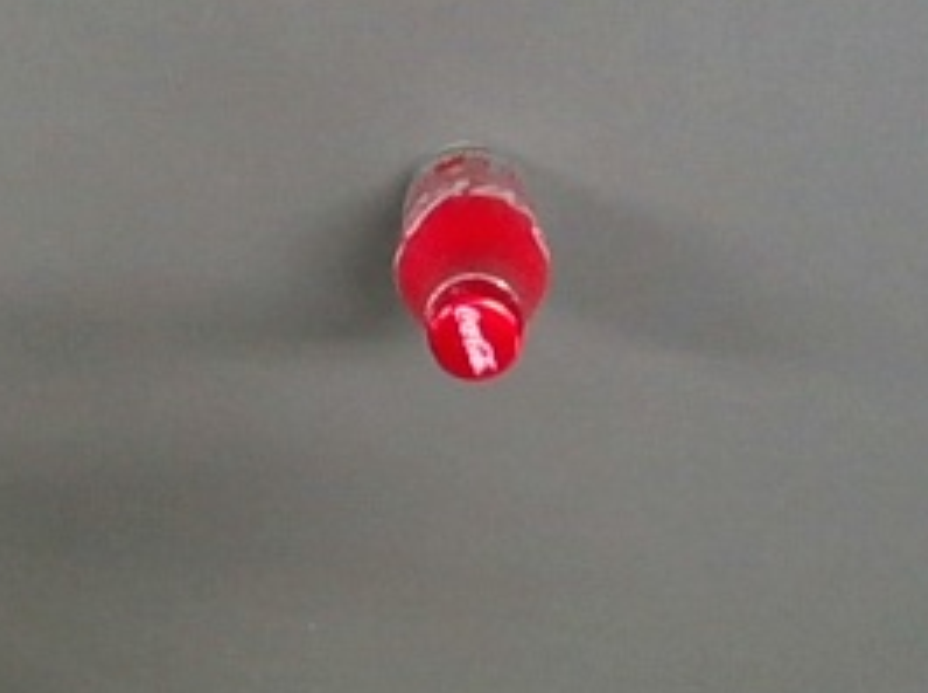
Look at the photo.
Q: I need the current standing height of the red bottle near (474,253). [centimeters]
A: 19.5 centimeters
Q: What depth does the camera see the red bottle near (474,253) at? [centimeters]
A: 41.4 centimeters
